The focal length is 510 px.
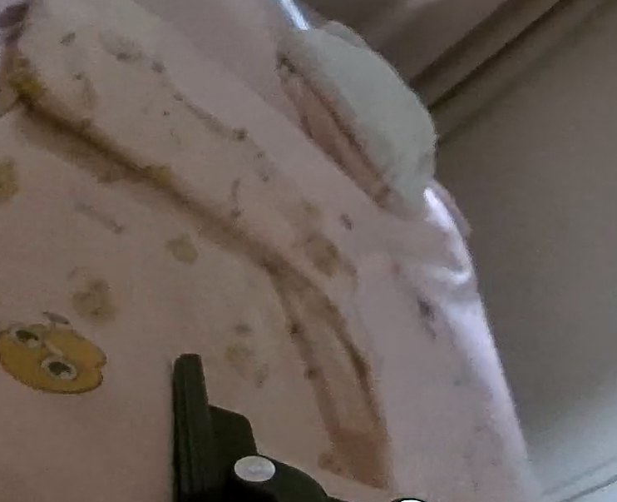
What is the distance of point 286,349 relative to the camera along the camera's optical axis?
0.32m

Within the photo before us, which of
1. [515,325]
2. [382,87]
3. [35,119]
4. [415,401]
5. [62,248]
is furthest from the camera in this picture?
[515,325]

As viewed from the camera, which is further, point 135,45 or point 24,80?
point 135,45

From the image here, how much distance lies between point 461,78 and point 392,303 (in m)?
1.26

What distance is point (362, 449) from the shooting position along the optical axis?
0.32 metres

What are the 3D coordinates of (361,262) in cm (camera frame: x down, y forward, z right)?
(1.3, 57.5, 5.9)

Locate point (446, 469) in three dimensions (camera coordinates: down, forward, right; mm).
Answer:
(204, 455, 142)

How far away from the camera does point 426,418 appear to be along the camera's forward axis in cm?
47.7

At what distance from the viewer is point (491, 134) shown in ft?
5.37

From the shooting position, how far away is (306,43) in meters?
0.66

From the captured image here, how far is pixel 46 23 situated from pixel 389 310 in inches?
17.16

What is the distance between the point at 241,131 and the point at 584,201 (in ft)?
3.99

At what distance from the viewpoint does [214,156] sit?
402mm

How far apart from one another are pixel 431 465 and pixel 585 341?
0.97 metres

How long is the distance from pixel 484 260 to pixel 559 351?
0.38 m

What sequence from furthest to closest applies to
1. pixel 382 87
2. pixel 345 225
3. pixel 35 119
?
pixel 382 87 > pixel 345 225 > pixel 35 119

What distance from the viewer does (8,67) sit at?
24.3 centimetres

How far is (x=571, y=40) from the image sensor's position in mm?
1504

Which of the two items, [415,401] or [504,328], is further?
[504,328]

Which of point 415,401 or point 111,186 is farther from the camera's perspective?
point 415,401

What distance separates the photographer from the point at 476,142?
166.5 centimetres

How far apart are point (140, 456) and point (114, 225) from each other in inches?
7.07

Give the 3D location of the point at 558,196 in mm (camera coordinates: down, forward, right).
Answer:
(-147, 1397, 752)
